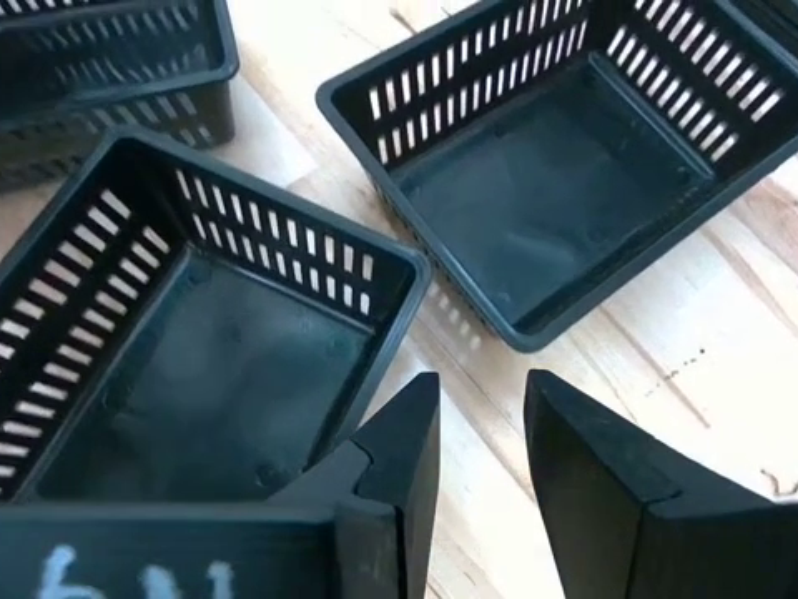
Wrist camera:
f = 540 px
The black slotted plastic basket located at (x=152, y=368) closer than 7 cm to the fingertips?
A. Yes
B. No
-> B. No
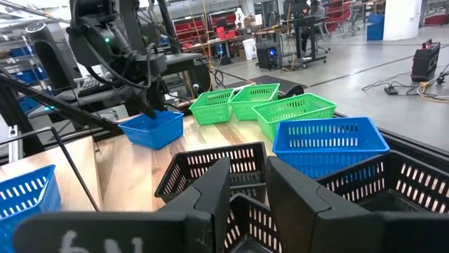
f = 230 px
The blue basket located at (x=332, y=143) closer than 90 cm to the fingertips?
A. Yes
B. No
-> A. Yes
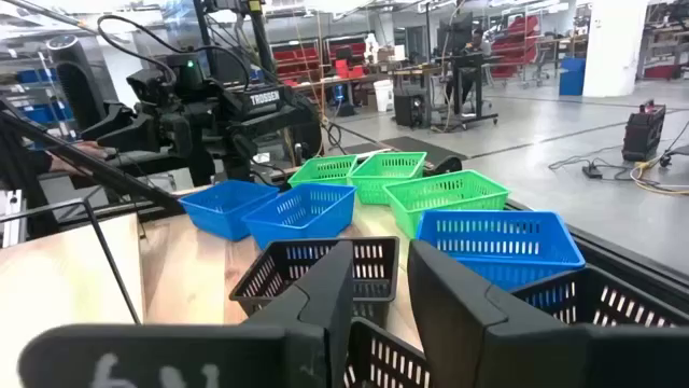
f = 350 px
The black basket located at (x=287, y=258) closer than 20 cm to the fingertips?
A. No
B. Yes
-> A. No
